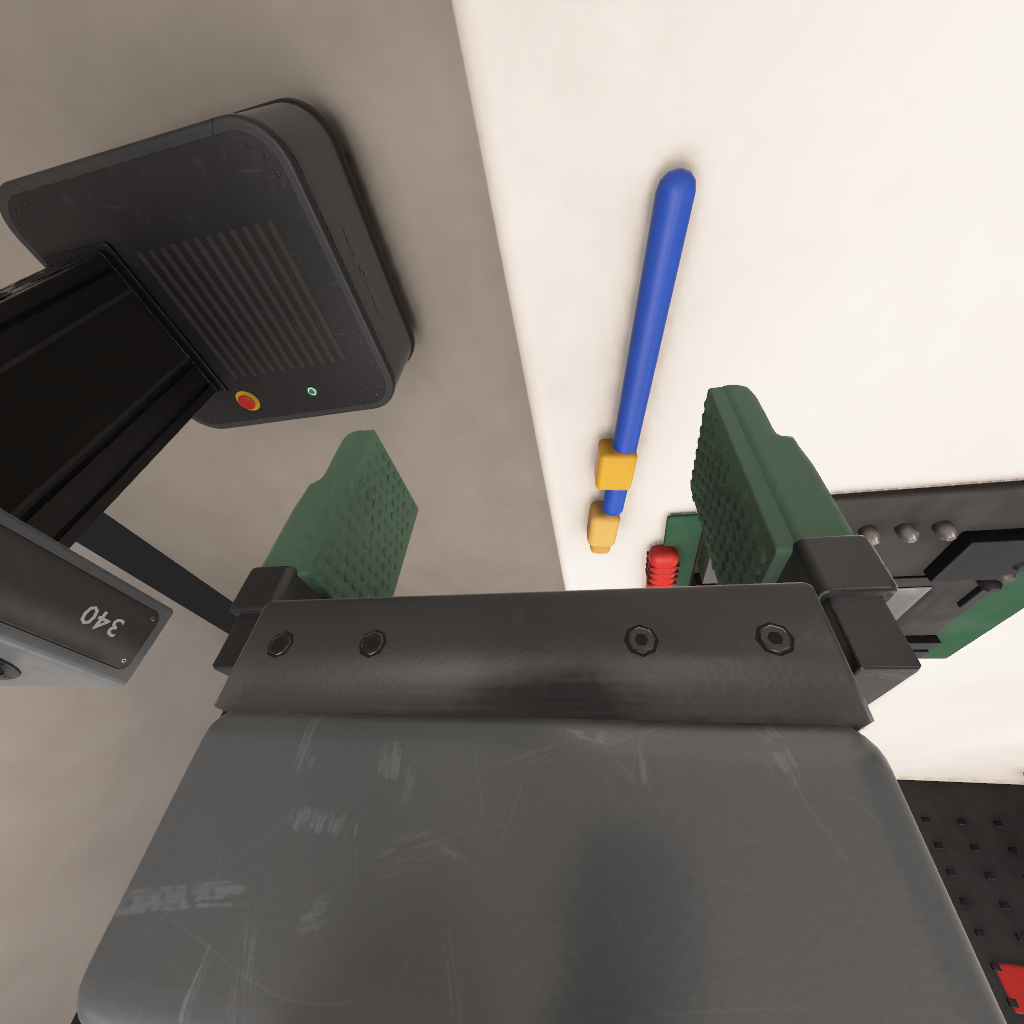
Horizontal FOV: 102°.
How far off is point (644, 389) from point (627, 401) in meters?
0.01

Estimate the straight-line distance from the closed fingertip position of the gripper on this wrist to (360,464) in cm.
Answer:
5.3

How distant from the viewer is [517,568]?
5.769ft

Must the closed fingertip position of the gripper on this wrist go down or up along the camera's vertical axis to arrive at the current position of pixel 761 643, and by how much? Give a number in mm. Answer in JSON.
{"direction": "down", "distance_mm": 35}

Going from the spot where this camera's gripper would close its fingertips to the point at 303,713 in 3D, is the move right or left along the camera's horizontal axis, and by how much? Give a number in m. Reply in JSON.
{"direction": "left", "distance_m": 0.041}

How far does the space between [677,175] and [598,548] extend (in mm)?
258

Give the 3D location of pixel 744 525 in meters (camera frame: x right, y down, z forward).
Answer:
(0.050, 0.003, 0.088)

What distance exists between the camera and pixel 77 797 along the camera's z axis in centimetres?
177.2

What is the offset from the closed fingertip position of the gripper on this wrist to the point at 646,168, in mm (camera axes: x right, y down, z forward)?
(51, -134, 50)

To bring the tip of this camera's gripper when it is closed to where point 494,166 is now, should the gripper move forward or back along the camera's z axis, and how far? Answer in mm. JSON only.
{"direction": "forward", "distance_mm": 55}

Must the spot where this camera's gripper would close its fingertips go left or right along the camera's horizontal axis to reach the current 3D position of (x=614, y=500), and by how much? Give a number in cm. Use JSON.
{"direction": "right", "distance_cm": 7.0}

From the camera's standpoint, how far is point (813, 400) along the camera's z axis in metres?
0.26

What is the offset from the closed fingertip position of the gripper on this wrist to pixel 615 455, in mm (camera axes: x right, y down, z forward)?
(63, -22, 150)

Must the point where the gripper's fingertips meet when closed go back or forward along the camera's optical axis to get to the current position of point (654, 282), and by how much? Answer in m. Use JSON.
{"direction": "forward", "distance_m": 0.069}

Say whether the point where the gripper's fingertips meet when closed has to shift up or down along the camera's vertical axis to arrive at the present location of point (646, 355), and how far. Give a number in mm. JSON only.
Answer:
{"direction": "up", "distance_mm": 70}

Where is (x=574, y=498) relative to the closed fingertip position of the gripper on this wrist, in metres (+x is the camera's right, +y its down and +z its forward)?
(0.044, 0.006, 0.215)

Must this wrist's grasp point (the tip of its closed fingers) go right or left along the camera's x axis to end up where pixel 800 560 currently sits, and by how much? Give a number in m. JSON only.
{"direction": "right", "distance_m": 0.042}

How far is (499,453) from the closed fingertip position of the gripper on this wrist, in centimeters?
115.1

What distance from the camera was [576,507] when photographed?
354mm
